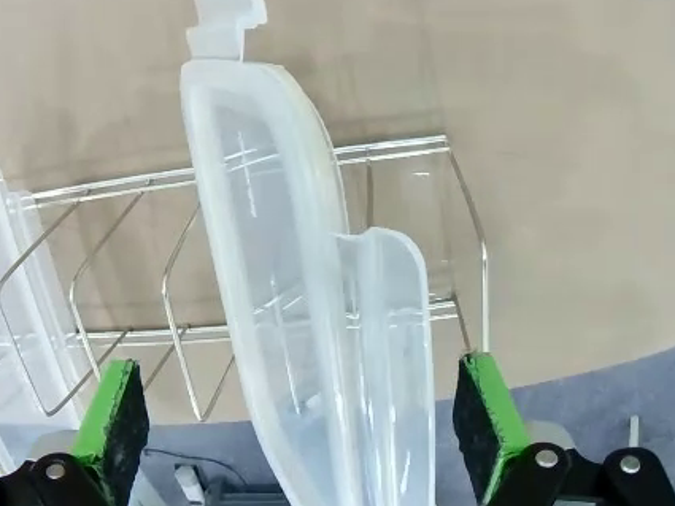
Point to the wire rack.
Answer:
[410,151]

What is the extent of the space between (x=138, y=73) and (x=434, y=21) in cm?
14.2

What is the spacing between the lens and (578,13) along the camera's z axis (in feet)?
0.778

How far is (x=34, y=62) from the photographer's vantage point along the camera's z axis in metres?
0.255

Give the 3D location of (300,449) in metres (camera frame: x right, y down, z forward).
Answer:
(-0.016, 0.094, 0.265)

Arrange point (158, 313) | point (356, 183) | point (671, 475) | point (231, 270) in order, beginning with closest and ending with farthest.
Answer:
1. point (231, 270)
2. point (356, 183)
3. point (158, 313)
4. point (671, 475)

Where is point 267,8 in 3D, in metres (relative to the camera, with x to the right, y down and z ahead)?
(-0.030, -0.110, 0.243)

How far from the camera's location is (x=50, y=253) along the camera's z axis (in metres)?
0.303

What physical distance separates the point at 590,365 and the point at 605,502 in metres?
0.254

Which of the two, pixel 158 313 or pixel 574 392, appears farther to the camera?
pixel 574 392

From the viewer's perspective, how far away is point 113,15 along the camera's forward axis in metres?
0.244

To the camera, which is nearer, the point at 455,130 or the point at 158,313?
the point at 455,130

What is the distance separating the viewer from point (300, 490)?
0.248m

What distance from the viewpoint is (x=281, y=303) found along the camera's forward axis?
0.880ft

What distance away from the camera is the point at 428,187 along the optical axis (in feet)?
0.908

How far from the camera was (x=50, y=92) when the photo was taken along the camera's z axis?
0.859ft

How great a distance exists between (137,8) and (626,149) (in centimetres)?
25.1

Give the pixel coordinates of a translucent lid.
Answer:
[269,254]

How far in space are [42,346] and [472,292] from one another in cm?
23.0
